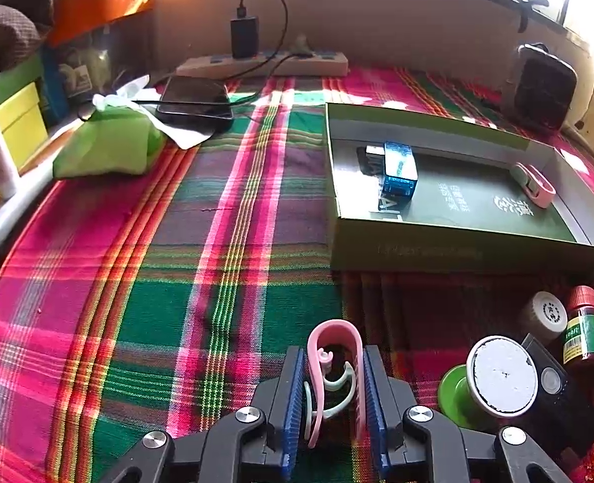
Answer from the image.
**what depth is the spot at (553,428) at
1. 16.6 cm 2. 1.7 cm 3. 3.6 cm 4. 7.8 cm**
4

**Could you tell me how far apart the spot at (203,237) and the spot at (309,217) really are?
1. 6.4 cm 2. 3.1 cm 3. 1.5 cm**
1

**checking depth order, the spot at (193,419) or the spot at (203,237) nearer the camera?
1. the spot at (193,419) 2. the spot at (203,237)**
1

**At what distance from the camera does the spot at (114,242) appear?
1. 7.8 cm 2. 17.6 cm 3. 11.7 cm**
2

